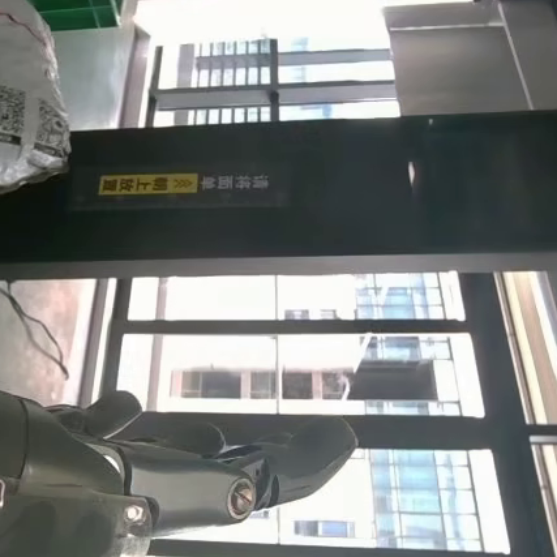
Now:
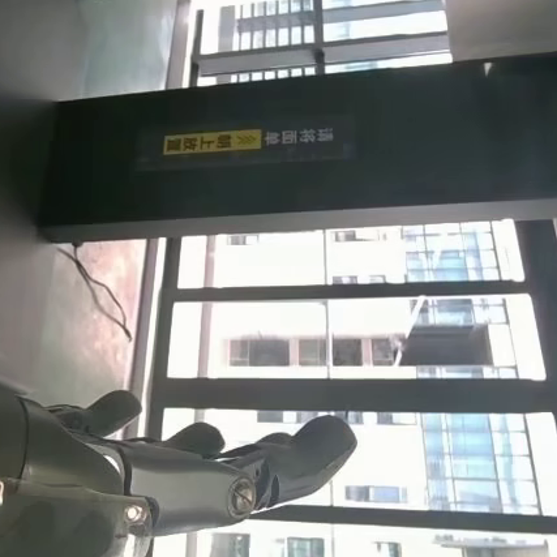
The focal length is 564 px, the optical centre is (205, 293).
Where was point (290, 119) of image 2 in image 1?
[227, 165]
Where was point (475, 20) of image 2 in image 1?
[420, 73]
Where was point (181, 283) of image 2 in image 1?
[132, 315]
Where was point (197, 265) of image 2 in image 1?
[149, 296]
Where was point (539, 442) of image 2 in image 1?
[480, 477]
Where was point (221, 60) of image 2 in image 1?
[179, 96]
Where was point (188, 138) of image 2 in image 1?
[124, 179]
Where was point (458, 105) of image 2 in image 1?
[391, 159]
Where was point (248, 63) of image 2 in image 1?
[205, 100]
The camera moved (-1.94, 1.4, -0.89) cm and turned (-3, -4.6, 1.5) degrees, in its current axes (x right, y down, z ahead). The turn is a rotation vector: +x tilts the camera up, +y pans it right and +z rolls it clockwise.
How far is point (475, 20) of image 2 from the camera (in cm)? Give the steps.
Match in image 1: (420, 73)
Lens distortion: small
Without the rotation = (420, 73) rotated by (3, 4.6, -1.5) degrees = (473, 23)
Disparity in y = 23 - 20 = 3 px, too small to triangulate
Depth by eye: about 340.4 cm
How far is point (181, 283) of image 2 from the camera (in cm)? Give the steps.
Match in image 1: (132, 315)
Lens distortion: small
Without the rotation = (132, 315) rotated by (3, 4.6, -1.5) degrees = (178, 287)
Disparity in y = 287 - 283 = 4 px, too small to triangulate
Depth by eye: about 388.1 cm
